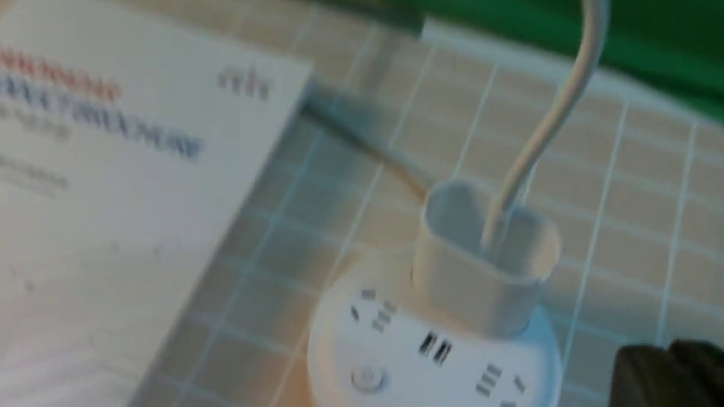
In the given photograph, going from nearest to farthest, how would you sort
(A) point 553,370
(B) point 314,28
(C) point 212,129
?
1. (A) point 553,370
2. (C) point 212,129
3. (B) point 314,28

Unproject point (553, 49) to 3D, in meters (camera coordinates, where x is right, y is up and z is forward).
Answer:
(0.140, 0.113, 0.570)

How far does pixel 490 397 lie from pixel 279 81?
0.227 m

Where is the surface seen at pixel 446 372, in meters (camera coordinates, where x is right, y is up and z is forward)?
(0.043, -0.088, 0.405)

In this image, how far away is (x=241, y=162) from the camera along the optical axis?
0.453 metres

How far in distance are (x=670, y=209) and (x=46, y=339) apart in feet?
1.247

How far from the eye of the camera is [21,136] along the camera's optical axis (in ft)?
1.496

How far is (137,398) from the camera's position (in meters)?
0.418

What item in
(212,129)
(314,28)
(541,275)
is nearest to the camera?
(541,275)

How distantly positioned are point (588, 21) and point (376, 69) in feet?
0.950

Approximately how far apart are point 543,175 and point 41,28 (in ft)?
1.111

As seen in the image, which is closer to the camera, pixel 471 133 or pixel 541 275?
pixel 541 275

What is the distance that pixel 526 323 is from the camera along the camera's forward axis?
0.417m

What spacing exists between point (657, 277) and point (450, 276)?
0.521 feet

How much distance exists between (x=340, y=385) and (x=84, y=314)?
0.446 ft

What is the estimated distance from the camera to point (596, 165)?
1.711ft

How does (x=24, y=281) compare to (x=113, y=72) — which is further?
(x=113, y=72)

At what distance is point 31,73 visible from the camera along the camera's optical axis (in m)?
0.481

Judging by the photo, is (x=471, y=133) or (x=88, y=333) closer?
(x=88, y=333)

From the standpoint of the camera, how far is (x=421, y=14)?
590 millimetres

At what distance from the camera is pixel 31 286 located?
0.408 m

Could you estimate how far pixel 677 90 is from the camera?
0.556m

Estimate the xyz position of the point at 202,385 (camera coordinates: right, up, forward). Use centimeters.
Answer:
(-8.6, -9.9, 42.7)
